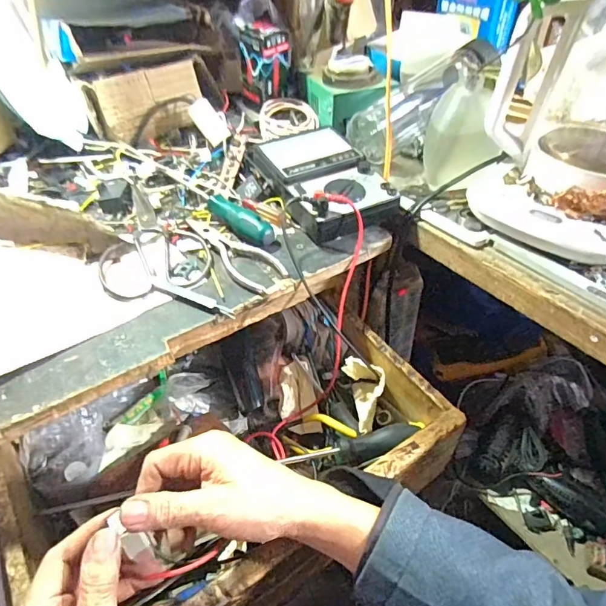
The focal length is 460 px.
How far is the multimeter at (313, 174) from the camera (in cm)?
54.5
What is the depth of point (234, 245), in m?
0.48
